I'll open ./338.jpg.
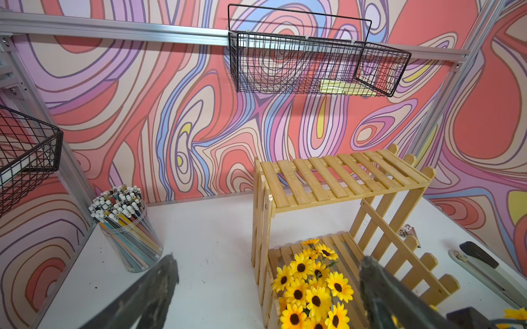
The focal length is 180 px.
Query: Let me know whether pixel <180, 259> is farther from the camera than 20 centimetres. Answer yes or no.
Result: yes
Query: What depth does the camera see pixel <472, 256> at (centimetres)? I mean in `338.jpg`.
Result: 47.9
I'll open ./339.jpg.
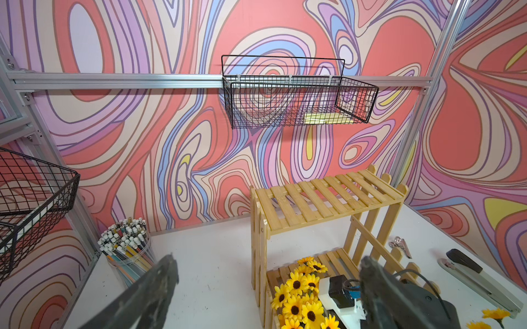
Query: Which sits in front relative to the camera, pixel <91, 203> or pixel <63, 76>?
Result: pixel <63, 76>
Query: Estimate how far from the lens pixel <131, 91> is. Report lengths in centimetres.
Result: 46.9
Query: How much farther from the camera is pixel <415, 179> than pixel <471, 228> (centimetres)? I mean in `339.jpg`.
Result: 16.5
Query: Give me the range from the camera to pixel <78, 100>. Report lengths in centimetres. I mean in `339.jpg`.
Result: 44.2
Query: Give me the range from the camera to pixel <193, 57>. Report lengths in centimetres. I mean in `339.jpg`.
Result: 47.9
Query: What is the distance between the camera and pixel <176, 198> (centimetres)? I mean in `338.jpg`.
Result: 63.3
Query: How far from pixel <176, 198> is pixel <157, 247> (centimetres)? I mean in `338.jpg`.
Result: 20.7
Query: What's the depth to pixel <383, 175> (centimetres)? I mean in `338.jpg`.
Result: 31.3
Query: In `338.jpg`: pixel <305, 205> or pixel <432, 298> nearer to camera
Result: pixel <305, 205>
